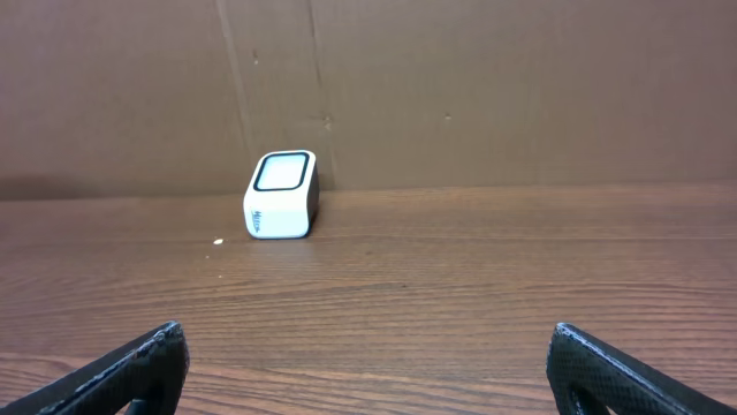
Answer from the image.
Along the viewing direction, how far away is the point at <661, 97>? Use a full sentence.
From the lens, the point at <661, 97> is about 20.6 in away.
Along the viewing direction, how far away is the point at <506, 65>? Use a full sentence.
From the lens, the point at <506, 65> is about 21.2 in away.
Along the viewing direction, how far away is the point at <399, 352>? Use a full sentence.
From the lens, the point at <399, 352> is about 12.8 in away.
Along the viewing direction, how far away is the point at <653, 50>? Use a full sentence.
From the lens, the point at <653, 50> is about 19.8 in away.
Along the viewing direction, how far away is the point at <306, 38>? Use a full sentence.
From the lens, the point at <306, 38> is about 22.2 in away.
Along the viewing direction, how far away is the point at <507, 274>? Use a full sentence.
From the lens, the point at <507, 274> is about 16.0 in away.
